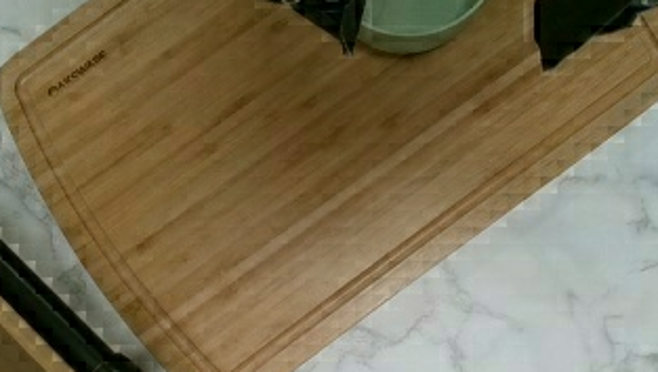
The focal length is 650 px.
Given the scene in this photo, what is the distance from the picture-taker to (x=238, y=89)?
44.6cm

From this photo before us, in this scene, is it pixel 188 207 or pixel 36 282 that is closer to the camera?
pixel 36 282

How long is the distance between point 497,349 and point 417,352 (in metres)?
0.05

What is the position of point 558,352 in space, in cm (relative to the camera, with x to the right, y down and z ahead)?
(15.1, 11.0, 43.5)

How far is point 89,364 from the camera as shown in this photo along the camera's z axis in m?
0.36

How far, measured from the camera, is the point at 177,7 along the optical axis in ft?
1.49

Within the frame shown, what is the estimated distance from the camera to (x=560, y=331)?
436 mm

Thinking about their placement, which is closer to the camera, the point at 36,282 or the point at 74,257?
the point at 36,282

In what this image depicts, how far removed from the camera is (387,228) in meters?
0.43

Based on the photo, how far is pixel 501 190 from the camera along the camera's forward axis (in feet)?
1.44

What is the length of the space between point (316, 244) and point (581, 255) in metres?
0.18

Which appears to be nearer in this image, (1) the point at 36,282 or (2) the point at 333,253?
(1) the point at 36,282

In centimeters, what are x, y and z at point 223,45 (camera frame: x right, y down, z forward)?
(-7.3, -9.8, 45.0)

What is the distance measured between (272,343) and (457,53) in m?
0.23

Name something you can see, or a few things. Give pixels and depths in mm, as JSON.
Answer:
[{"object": "board", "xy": [310, 186], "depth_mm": 437}]

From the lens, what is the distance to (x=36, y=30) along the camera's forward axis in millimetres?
462

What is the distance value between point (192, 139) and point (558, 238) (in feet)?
0.85

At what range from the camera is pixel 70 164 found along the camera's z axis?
0.45 metres
